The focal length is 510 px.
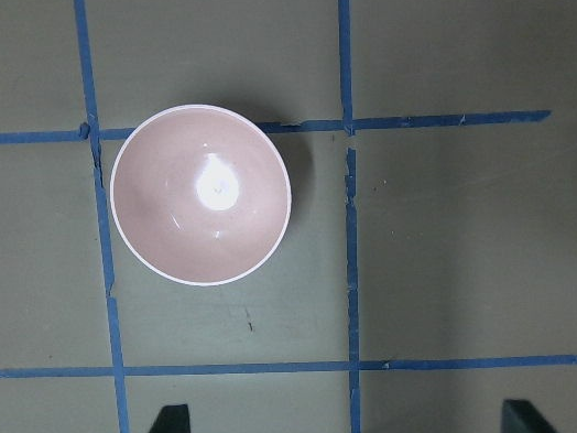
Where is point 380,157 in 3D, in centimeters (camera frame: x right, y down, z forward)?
(8.6, -5.6, 47.6)

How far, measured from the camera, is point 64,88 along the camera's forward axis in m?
0.484

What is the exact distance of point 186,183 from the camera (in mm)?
482

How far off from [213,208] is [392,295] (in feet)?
0.634

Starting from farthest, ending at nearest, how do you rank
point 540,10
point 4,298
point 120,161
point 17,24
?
point 4,298, point 17,24, point 540,10, point 120,161

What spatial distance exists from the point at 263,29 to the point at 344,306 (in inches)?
10.69

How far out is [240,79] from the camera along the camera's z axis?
1.554ft

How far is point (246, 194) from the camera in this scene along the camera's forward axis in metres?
0.481

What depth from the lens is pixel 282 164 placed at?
410mm

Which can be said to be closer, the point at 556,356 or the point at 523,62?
the point at 523,62

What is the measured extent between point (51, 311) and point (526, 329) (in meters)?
0.475

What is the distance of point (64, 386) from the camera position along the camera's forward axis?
1.739 ft

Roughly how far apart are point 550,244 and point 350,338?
0.212m

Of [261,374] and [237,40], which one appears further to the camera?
[261,374]

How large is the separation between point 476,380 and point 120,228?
14.57 inches

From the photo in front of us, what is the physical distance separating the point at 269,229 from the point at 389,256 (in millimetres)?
124

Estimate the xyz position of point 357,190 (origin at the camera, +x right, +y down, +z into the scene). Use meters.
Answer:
(0.065, -0.025, 0.482)

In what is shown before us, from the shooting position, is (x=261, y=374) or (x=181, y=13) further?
(x=261, y=374)

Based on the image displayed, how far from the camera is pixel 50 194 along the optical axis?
1.642ft

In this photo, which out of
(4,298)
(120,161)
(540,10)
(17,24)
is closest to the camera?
(120,161)

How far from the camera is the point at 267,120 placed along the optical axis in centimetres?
47.8

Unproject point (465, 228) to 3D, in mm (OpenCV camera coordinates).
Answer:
(168, 12, 480)

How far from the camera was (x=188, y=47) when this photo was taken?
472 millimetres
